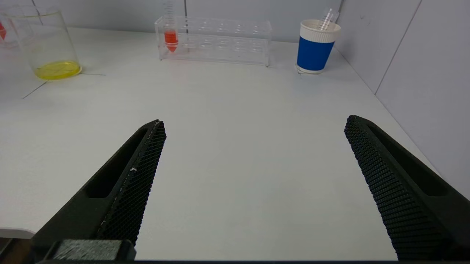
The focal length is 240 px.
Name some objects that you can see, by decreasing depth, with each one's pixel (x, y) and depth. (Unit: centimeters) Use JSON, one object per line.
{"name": "clear plastic tube", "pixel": [330, 15], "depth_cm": 57.1}
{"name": "clear plastic tube", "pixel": [170, 30], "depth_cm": 49.5}
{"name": "blue paper cup", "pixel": [315, 45], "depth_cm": 45.7}
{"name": "glass beaker", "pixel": [42, 35], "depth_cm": 37.7}

